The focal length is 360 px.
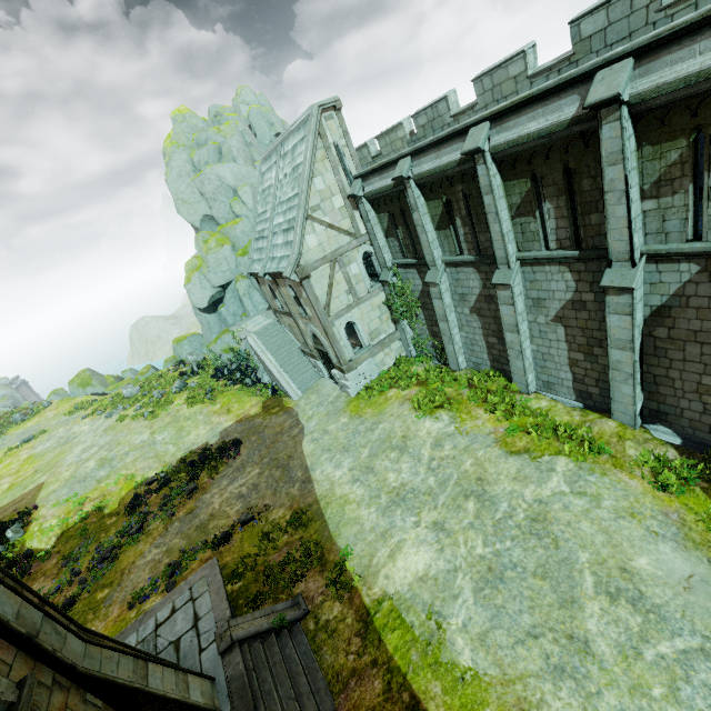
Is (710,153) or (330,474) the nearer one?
(710,153)

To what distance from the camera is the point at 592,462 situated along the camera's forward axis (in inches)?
424

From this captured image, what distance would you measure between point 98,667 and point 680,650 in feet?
37.0

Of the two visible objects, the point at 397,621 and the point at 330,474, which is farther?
the point at 330,474

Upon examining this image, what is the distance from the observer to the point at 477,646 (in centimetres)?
804

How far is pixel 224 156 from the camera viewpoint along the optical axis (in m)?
29.6

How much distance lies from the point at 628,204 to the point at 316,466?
1429 centimetres

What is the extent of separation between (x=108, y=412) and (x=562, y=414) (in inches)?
1319

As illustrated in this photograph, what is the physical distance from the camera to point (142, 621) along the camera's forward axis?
11250 millimetres

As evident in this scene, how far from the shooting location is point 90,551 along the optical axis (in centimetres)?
1734

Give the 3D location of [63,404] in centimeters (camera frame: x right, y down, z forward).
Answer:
(-3327, 564, 4056)

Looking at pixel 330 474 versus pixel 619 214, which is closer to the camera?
pixel 619 214

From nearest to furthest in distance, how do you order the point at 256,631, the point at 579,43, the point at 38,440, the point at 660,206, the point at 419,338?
the point at 660,206 → the point at 256,631 → the point at 579,43 → the point at 419,338 → the point at 38,440

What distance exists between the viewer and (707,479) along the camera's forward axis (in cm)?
949

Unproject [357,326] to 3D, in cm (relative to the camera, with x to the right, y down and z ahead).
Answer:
(9, -160, 1927)

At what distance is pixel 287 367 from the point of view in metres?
23.8

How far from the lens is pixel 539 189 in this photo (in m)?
10.9

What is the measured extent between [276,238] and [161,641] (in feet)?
57.3

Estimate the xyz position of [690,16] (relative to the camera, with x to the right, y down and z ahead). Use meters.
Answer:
(6.16, -6.25, 6.54)

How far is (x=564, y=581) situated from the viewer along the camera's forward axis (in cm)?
843

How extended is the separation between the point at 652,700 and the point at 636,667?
1.56ft

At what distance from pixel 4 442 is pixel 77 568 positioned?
31130 mm

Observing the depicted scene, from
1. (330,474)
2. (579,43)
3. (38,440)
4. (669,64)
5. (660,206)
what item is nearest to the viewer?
(669,64)
